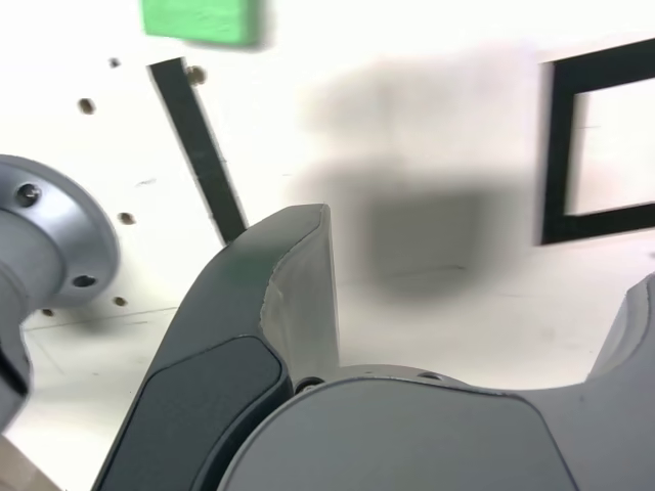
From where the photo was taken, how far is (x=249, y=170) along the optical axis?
0.22 metres

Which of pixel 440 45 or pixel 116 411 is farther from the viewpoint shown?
pixel 116 411

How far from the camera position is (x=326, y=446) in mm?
54

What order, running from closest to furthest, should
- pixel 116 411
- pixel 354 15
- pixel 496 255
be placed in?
pixel 354 15, pixel 496 255, pixel 116 411

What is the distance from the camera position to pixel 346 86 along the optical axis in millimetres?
199

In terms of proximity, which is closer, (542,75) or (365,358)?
(542,75)

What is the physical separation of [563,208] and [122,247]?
0.27 metres

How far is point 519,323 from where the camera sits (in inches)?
10.89

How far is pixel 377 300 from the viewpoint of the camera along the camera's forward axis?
27.0cm

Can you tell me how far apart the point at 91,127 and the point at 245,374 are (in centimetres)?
20.4

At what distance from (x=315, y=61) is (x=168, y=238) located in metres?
0.14

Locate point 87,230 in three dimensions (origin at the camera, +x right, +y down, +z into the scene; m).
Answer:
(-0.141, -0.009, 0.235)

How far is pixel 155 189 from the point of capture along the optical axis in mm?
233

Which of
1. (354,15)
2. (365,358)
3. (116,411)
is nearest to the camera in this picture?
(354,15)

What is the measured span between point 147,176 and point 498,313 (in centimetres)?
24.1

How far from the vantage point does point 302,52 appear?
0.19m

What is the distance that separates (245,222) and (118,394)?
20.9 cm

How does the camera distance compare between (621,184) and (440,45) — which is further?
(621,184)

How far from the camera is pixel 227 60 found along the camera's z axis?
19.5 centimetres

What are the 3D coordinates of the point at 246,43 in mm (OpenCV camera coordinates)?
(-31, -80, 157)

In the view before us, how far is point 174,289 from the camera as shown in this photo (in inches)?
10.70

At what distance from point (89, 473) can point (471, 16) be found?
0.51m

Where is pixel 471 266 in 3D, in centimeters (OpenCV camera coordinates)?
(9.3, 1.3, 25.3)
